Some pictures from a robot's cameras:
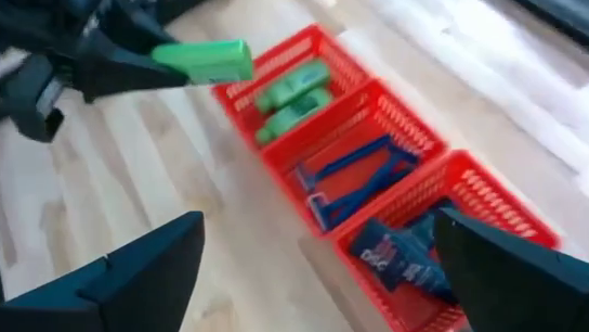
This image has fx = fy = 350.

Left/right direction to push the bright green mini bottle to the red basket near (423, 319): right.
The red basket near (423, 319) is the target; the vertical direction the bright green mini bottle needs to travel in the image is down.
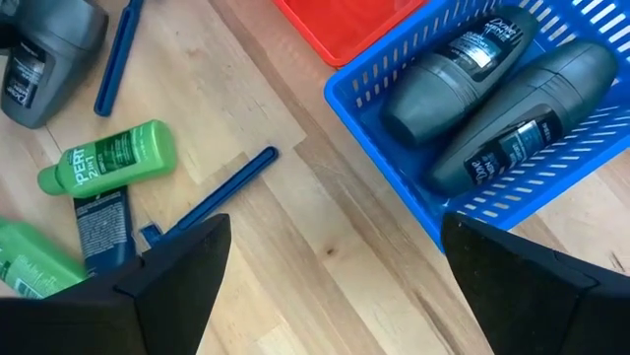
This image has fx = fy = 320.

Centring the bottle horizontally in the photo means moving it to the right.
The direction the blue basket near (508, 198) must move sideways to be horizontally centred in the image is left.
